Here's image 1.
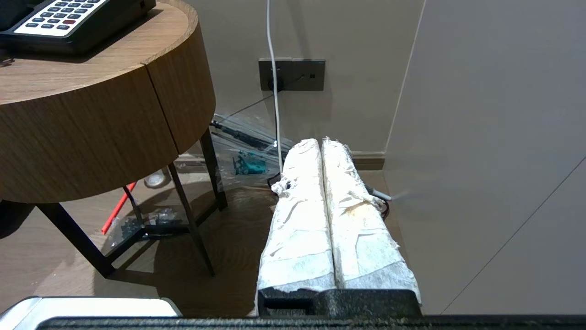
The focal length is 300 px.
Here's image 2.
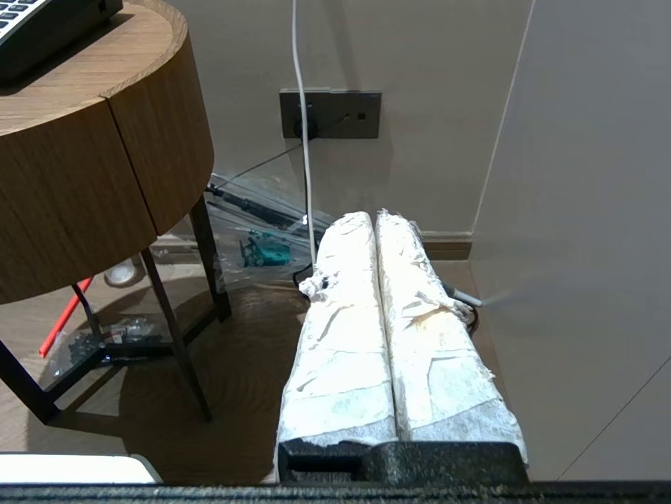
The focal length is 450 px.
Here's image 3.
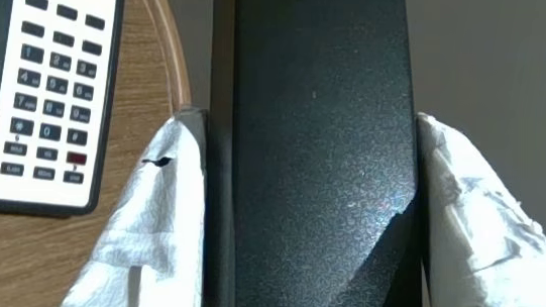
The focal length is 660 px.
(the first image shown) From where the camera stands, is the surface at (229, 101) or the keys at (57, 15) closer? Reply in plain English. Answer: From the camera's viewpoint, the closer of the surface at (229, 101) and the keys at (57, 15) is the keys at (57, 15).
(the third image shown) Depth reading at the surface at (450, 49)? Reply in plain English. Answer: Measured from the camera, the surface at (450, 49) is 85.5cm away.
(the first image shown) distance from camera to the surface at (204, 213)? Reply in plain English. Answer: The distance from the camera to the surface at (204, 213) is 86.8cm.
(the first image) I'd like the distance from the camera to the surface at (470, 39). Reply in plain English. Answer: The distance between the lens and the surface at (470, 39) is 48.7cm.
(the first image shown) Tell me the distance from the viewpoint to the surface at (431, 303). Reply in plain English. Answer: Relative to the camera, the surface at (431, 303) sits at a depth of 65.8cm.
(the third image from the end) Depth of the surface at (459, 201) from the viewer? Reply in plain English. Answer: The camera sees the surface at (459, 201) at a depth of 53.5cm.
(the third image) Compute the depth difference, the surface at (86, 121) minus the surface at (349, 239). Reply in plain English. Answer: Measured from the camera, the surface at (86, 121) sits behind the surface at (349, 239) by 33.1cm.
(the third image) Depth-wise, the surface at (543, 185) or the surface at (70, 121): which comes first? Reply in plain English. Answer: Between the surface at (70, 121) and the surface at (543, 185), the nearer to the camera turns out to be the surface at (70, 121).
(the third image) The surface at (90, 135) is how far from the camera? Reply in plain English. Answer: The z-distance from the camera to the surface at (90, 135) is 42.8cm.
